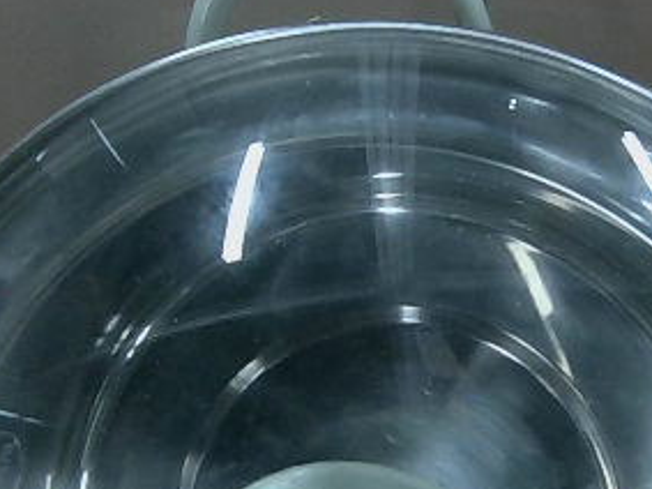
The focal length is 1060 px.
the spot at [176, 407] distance to camera - 12 inches.
the spot at [107, 151] range from camera - 10 inches.
closest to lens, the spot at [353, 17] or the spot at [134, 213] - The spot at [134, 213].
the spot at [643, 56] distance from lens - 14 inches.
depth of the spot at [558, 437] - 12 inches.
est. distance the spot at [107, 151] to the spot at [93, 434] - 3 inches.
the spot at [93, 434] distance from viewpoint - 11 inches.
